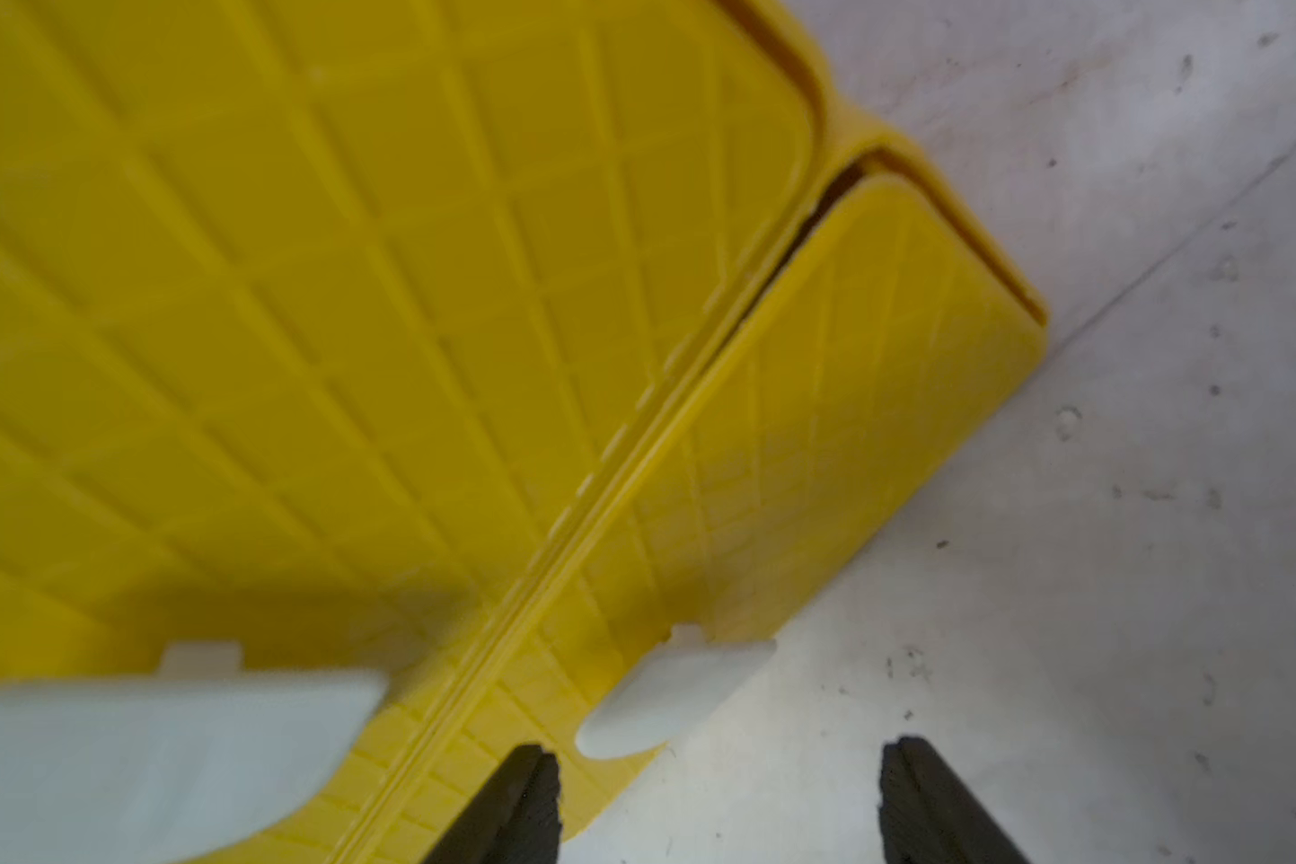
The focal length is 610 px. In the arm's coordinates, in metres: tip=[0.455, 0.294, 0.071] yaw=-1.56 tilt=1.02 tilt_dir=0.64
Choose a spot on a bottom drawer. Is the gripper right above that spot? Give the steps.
Bottom drawer: pixel (841, 388)
Where the gripper would land: (879, 735)
Gap right in the picture ≈ 0.029 m, ignoring height (the point only appears left of the landing spot because of the viewpoint)
Gap up in the picture ≈ 0.052 m
Picture right, in the arm's axes = (cos(yaw), sin(yaw)) = (cos(-1.56), sin(-1.56)) = (0.011, -1.000)
Picture up, in the arm's axes = (-sin(yaw), cos(yaw)) = (1.000, 0.011)
Move = gap right × picture right + gap up × picture up = 0.029 × (0.011, -1.000) + 0.052 × (1.000, 0.011) = (0.052, -0.028) m
New position = tip + move = (0.455, 0.294) + (0.052, -0.028) = (0.507, 0.266) m
Distance to move = √(0.052² + (-0.028)²) = 0.059 m
Lined up (within 0.02 m)? 0.059 ≥ 0.02, so no
